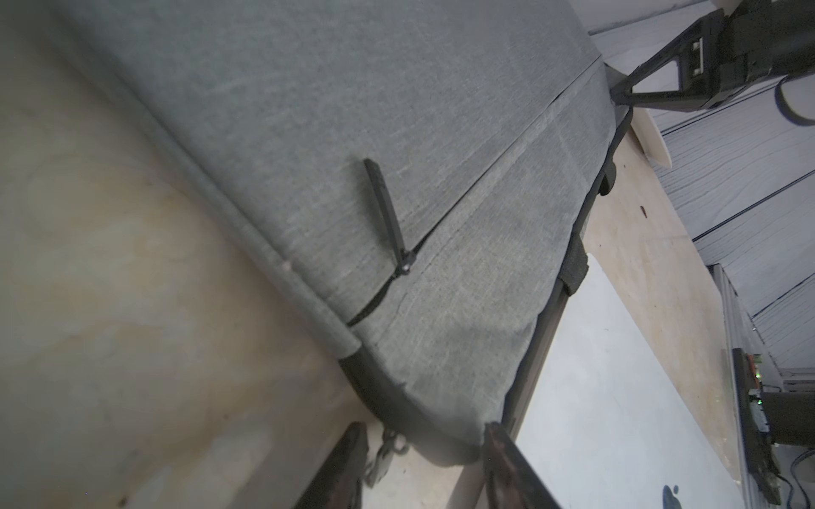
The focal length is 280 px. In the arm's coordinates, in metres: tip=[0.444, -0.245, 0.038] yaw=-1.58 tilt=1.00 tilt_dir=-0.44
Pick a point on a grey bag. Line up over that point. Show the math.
Grey bag: at (454, 90)
Spot straight below the gripper: (384, 417)
Error right in the image ~ 0.004 m
Error up in the image ~ 0.121 m
Image right, in the arm's axes = (cos(yaw), sin(yaw)) = (cos(-1.58), sin(-1.58)) = (-0.009, -1.000)
Image up, in the arm's axes = (-sin(yaw), cos(yaw)) = (1.000, -0.009)
Move = error right * image right + error up * image up = 0.004 * (-0.009, -1.000) + 0.121 * (1.000, -0.009) = (0.121, -0.005) m
Goal = tip + move = (0.444, -0.245) + (0.121, -0.005) = (0.565, -0.250) m
Distance to move = sqrt(0.121**2 + (-0.005)**2) = 0.121 m
Already lined up (within 0.02 m)? 0.121 >= 0.02, so no
